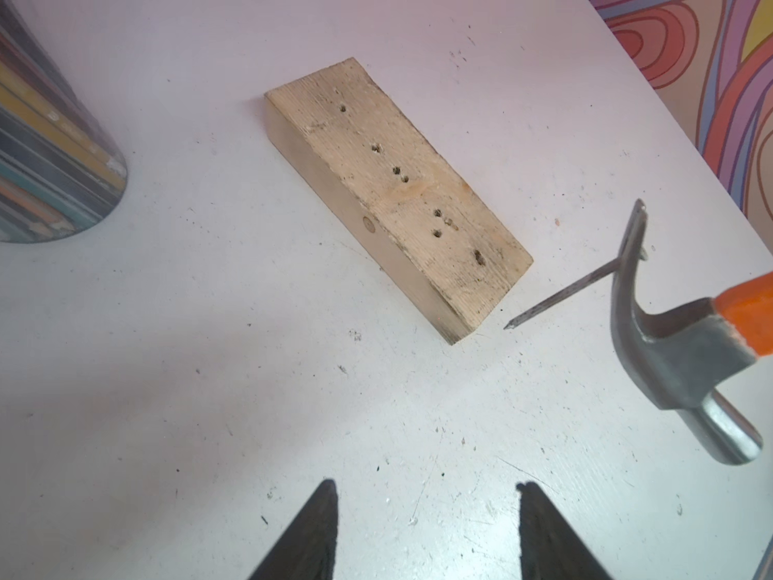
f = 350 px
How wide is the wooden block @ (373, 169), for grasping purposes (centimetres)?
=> The wooden block @ (373, 169): about 8.5 centimetres.
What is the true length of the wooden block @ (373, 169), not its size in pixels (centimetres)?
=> Around 20.1 centimetres, longest side.
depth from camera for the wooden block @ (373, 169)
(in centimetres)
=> The camera is 23.8 centimetres from the wooden block @ (373, 169).
